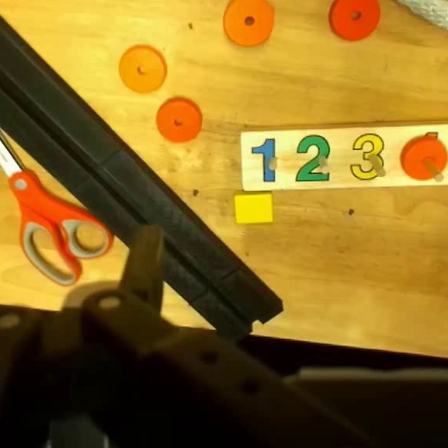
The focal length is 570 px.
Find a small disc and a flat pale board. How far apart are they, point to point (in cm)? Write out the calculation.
Small disc: pixel (415, 157), depth ≈ 46.1 cm
Flat pale board: pixel (338, 145), depth ≈ 46.5 cm
Gap in the image plane ≈ 6.1 cm
Depth gap = 46.5 - 46.1 = 0.4 cm
Total distance = sqrt(gap in the image plane^2 + depth gap^2) = sqrt(6.1^2 + 0.4^2) = 6.1 cm
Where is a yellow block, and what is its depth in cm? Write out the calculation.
Location: (254, 207)
Edges: (234, 208), (273, 208)
Apparent size = 273 - 234 = 39 px
True size ≈ 3.4 cm
Depth = focal length * true size / apparent size = 570 * 3.4 / 39 = 49.7 cm
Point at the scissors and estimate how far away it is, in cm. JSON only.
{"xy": [53, 223], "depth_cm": 50.4}
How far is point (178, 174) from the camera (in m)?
0.49
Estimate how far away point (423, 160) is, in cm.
46.2
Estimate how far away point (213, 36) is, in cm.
44.1
